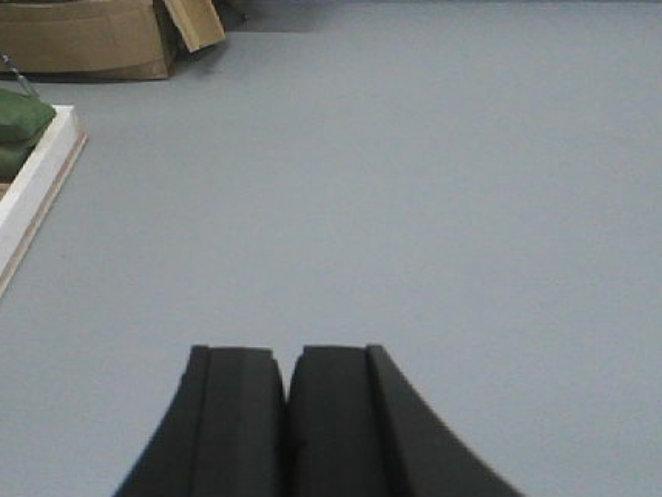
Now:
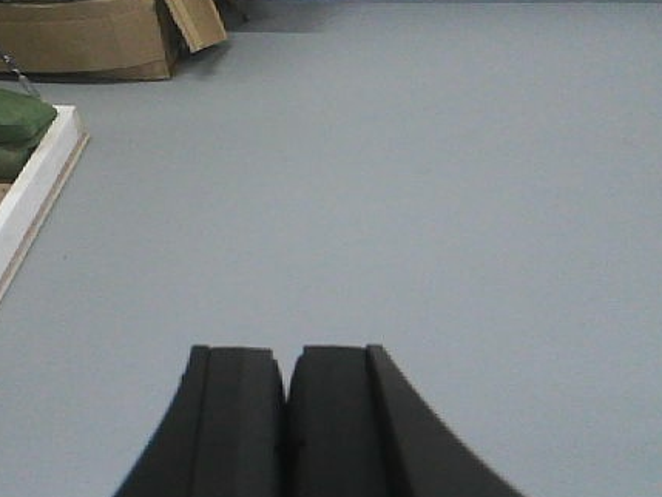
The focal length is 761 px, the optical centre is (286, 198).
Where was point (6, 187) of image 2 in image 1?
[5, 187]
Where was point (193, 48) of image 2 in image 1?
[191, 48]
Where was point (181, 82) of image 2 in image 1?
[179, 82]
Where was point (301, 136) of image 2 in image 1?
[300, 135]
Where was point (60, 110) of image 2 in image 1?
[59, 110]
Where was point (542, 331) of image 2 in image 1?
[541, 329]
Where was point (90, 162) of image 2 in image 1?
[89, 162]
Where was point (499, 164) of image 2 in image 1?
[497, 163]
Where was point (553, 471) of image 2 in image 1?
[552, 468]
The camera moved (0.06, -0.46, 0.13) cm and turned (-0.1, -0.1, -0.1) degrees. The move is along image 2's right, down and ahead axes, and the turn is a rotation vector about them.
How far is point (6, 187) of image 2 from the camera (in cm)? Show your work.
Match in image 1: (5, 187)
Lens distortion: small
With the camera's turn undone = (5, 187) rotated by (0.1, 0.1, 0.1) degrees = (7, 185)
Disparity in y = 185 - 187 = -2 px, too small to triangulate
Depth ≈ 172.0 cm
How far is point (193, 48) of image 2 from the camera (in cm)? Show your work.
Match in image 1: (191, 48)
Lens distortion: small
With the camera's turn undone = (191, 48) rotated by (0.1, 0.1, 0.1) degrees = (193, 46)
Disparity in y = 46 - 48 = -2 px, too small to triangulate
Depth ≈ 207.3 cm
